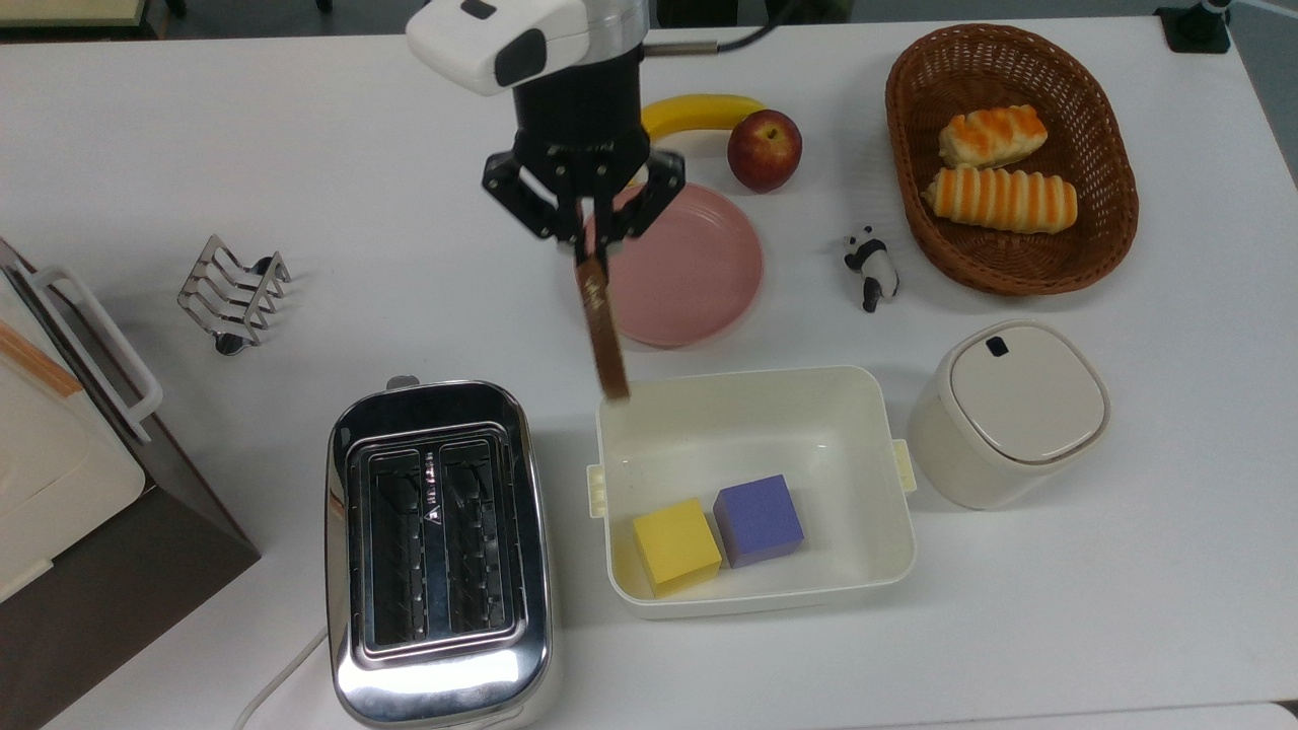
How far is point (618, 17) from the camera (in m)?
0.465
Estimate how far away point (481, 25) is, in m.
0.444
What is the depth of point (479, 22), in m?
0.446
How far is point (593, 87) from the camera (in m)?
0.493
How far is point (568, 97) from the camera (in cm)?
49.6
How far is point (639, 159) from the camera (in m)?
0.555
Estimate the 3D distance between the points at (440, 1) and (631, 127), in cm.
12.6
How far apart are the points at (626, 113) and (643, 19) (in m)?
0.054
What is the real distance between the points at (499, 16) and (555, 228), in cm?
17.5
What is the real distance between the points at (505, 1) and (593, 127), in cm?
8.6
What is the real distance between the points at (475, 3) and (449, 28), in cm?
2.0
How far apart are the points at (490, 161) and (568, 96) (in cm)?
10.0
